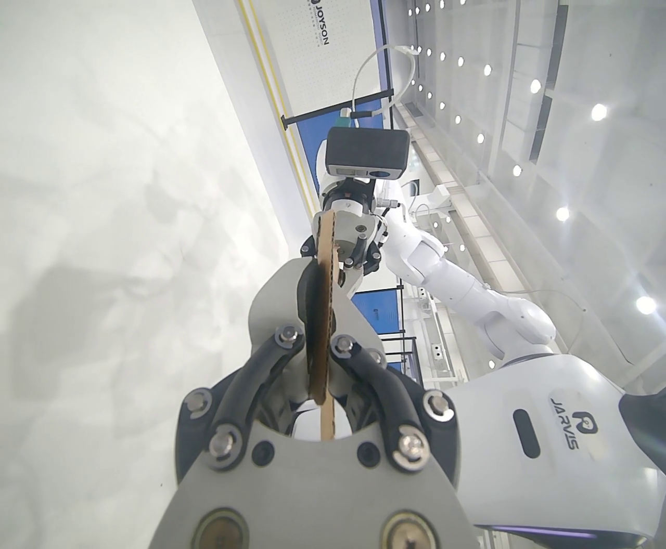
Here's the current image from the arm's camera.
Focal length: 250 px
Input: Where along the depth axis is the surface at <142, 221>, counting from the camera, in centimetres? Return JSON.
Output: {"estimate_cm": 26.8}
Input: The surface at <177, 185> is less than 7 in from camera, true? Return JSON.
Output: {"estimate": false}
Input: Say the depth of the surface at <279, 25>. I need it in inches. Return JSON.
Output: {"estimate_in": 84.8}
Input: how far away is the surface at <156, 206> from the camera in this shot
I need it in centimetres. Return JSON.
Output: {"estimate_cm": 28.9}
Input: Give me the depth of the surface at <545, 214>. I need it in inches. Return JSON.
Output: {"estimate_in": 157.1}
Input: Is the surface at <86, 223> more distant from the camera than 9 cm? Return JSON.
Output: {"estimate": true}
